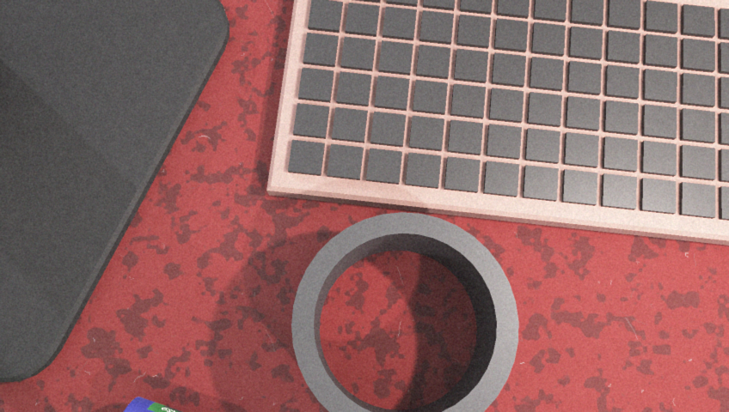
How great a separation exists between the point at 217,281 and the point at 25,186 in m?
0.104

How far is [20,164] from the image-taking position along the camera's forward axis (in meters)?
0.334

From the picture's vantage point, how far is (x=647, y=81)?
34.0 centimetres

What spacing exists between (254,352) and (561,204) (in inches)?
6.46

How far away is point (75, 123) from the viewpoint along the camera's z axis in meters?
0.339

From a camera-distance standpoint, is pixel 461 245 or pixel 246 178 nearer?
pixel 461 245

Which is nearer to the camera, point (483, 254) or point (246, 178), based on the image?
point (483, 254)

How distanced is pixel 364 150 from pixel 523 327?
11.6 centimetres

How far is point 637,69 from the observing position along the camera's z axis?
1.120 feet

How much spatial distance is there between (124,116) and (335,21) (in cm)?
11.6

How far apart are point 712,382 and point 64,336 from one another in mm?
308

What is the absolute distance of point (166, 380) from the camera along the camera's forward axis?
322 millimetres

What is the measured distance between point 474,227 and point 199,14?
0.179m

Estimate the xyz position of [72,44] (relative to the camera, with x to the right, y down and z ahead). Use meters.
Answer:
(-0.149, -0.083, 0.348)

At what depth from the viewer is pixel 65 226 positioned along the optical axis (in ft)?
1.075

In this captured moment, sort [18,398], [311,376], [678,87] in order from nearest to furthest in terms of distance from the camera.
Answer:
[311,376]
[18,398]
[678,87]

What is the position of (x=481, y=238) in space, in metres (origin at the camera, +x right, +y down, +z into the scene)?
(0.058, 0.016, 0.339)

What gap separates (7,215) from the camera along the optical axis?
328 millimetres

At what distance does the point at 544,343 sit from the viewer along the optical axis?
328mm

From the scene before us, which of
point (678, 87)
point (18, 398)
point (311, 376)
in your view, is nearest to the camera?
point (311, 376)

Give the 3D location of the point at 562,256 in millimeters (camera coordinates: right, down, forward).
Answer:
(98, 25, 338)

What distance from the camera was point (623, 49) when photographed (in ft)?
1.128
